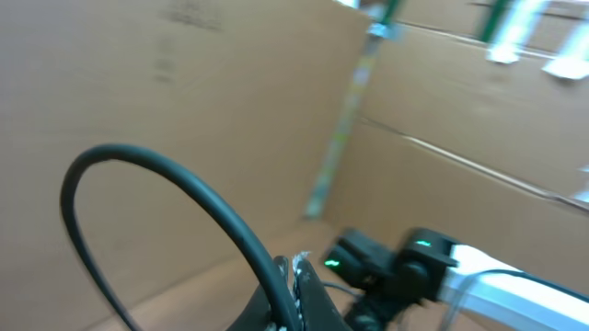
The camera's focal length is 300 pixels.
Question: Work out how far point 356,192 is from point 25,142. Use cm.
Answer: About 91.6 cm.

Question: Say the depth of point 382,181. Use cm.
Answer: I'd estimate 102.0 cm.

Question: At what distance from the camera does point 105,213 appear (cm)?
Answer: Estimated at 51.6 cm.

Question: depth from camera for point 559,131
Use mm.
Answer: About 719 mm from the camera.

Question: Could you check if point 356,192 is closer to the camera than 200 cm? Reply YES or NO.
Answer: YES.

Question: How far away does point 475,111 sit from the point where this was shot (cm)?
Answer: Approximately 81.9 cm.

